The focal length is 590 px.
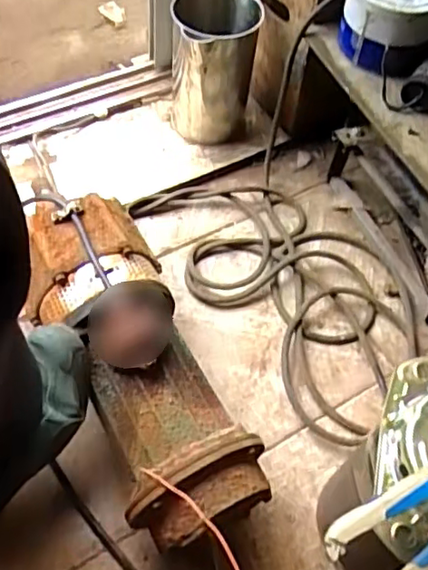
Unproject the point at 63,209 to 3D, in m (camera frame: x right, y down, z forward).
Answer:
(-0.174, -0.088, 0.679)

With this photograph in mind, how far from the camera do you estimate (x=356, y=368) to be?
784 mm

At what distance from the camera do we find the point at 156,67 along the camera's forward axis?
3.402ft

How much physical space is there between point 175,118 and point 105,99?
0.127 metres

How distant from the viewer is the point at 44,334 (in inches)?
23.86

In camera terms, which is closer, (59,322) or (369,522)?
(369,522)

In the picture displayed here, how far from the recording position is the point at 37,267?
2.171 feet

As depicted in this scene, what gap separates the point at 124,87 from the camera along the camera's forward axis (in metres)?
1.010

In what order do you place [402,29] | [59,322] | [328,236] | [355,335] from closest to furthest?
1. [59,322]
2. [402,29]
3. [355,335]
4. [328,236]

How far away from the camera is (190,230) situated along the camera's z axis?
89.1cm

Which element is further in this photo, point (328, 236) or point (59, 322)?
point (328, 236)

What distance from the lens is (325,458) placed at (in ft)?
2.343

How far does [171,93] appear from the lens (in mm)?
1000

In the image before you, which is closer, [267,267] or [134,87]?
[267,267]

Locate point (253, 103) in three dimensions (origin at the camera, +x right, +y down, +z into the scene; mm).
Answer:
(67, -310, 998)

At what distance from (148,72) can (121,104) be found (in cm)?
9.1

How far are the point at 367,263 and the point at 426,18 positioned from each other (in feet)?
1.116

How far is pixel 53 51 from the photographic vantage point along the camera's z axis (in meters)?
1.060

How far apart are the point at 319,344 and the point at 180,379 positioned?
25.4cm

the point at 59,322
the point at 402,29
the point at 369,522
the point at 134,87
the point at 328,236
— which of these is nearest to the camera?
the point at 369,522

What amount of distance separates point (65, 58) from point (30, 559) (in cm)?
82.7

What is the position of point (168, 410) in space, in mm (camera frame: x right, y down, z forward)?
(-45, 123, 585)

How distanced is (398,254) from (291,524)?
0.415 metres
